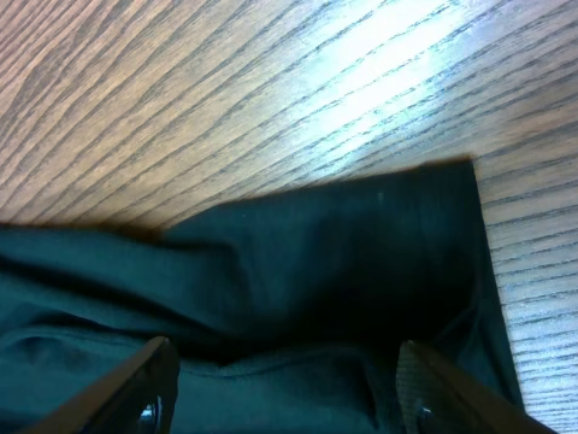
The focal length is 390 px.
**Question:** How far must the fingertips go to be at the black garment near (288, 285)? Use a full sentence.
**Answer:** The straight-line distance between the gripper tips and the black garment is 8.6 centimetres.

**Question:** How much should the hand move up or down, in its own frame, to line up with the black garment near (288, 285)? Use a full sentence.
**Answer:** The gripper's vertical error to the black garment near (288, 285), expressed in its own frame, is 3.3 centimetres down.

